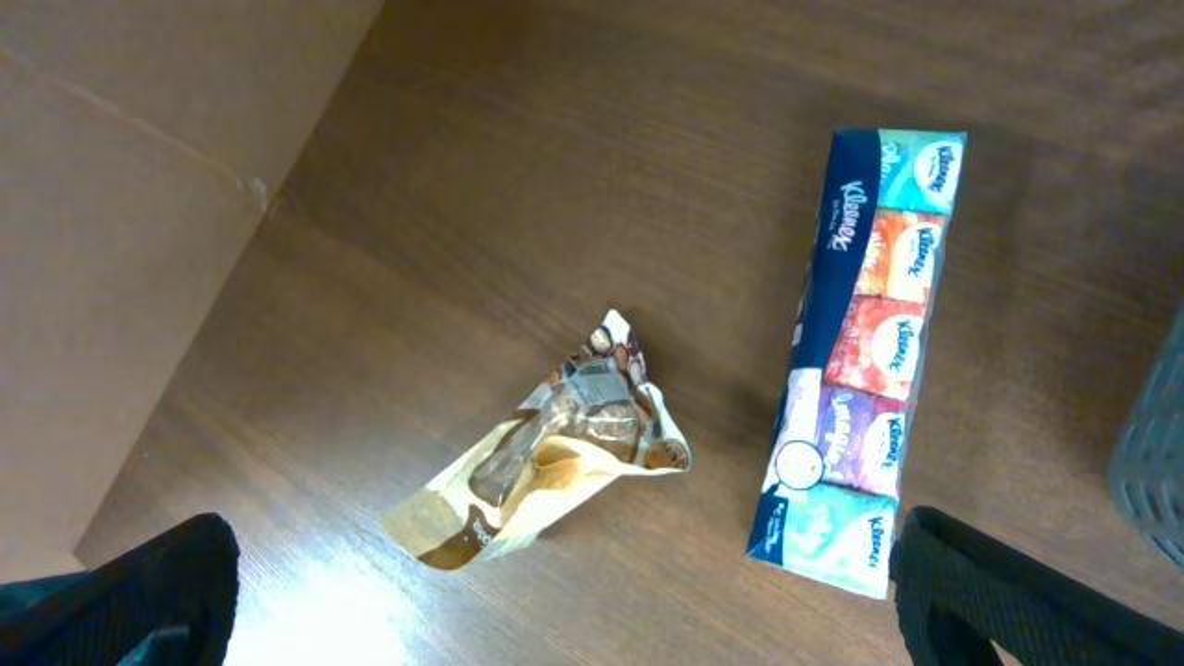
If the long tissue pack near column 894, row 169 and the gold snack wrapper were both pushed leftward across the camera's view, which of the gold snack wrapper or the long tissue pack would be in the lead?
The gold snack wrapper
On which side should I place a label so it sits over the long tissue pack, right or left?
Right
